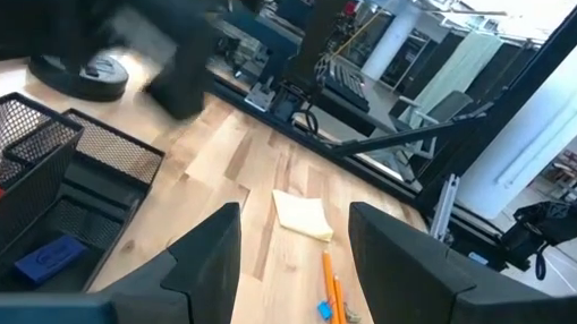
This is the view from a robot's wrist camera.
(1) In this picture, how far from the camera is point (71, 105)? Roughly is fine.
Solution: 44 centimetres
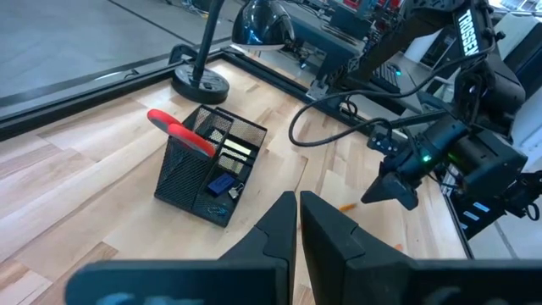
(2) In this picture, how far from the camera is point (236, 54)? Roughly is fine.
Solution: 82 centimetres
